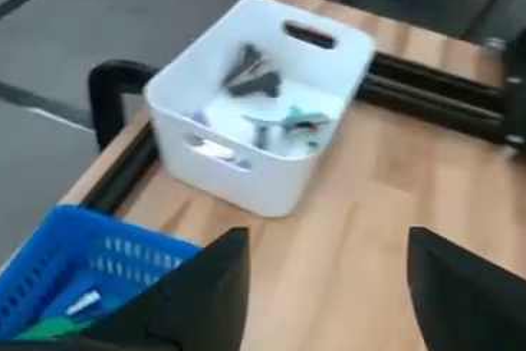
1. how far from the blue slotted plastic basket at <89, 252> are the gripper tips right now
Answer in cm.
About 25.5 centimeters.
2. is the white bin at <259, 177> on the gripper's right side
No.
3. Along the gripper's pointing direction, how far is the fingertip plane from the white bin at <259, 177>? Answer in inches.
About 9.0 inches.
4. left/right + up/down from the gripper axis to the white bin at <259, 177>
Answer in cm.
3.3 centimeters left / 7.2 centimeters down.
